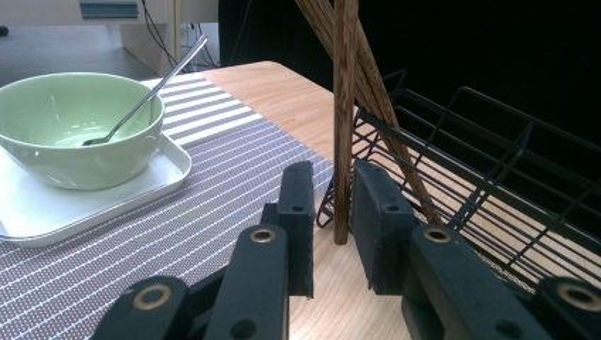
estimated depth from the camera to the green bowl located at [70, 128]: 285 mm.
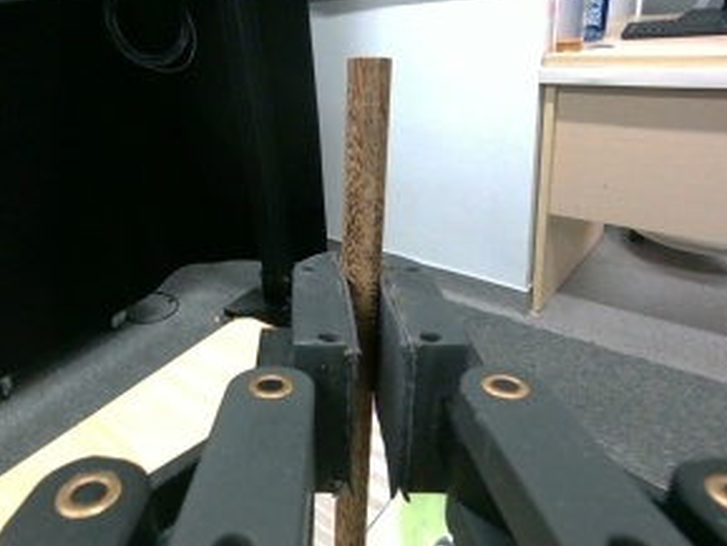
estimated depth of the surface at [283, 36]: 1416 mm.
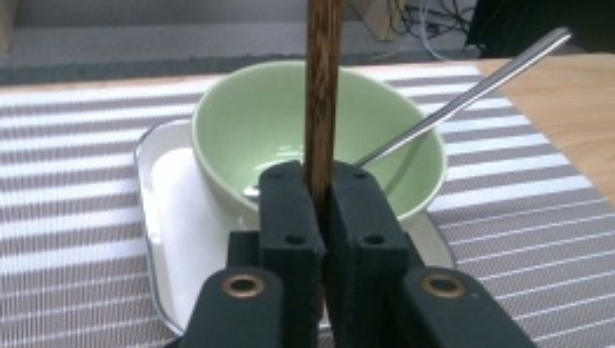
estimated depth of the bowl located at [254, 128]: 285 mm.
